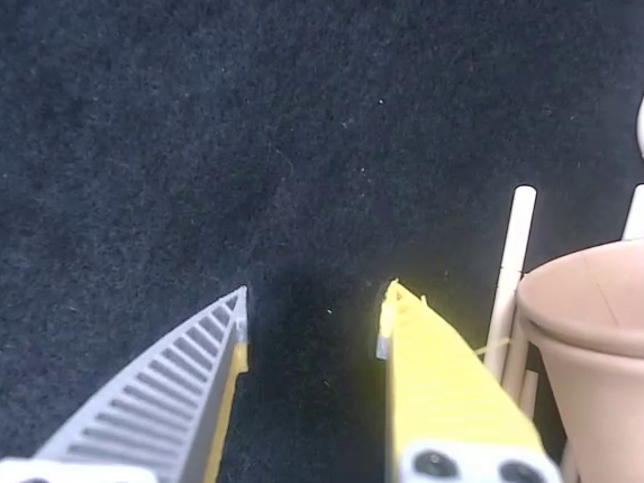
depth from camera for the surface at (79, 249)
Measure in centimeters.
I'd say 14.5cm.
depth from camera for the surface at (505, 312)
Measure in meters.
It's 0.153m away.
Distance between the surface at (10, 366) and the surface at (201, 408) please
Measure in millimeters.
Best guess: 82mm.
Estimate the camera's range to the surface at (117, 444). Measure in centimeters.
Estimated at 8.4cm.
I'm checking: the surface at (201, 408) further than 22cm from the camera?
No.
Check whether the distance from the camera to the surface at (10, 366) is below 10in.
Yes.
